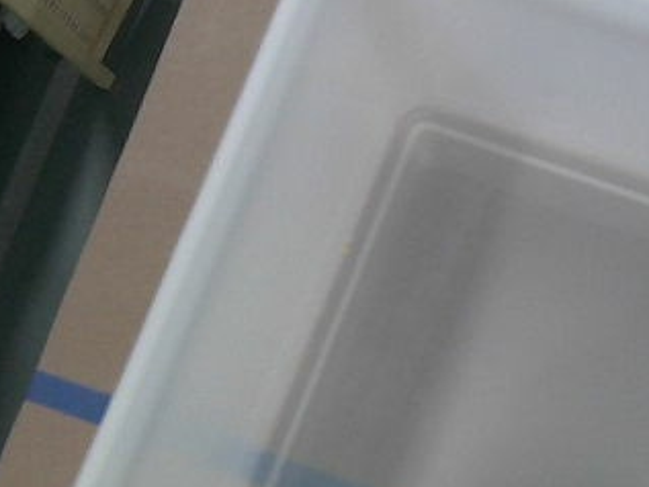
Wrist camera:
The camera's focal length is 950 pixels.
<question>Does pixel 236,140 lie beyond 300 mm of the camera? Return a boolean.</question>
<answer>False</answer>
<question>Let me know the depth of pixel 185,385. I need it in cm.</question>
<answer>Roughly 22.6 cm from the viewpoint.</answer>
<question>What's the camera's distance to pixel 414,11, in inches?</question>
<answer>It's 9.6 in away.</answer>
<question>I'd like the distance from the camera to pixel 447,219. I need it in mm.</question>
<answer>Looks like 296 mm.</answer>
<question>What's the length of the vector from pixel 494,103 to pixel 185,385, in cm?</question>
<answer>That's roughly 12.7 cm.</answer>
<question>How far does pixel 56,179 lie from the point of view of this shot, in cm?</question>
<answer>Roughly 128.1 cm.</answer>
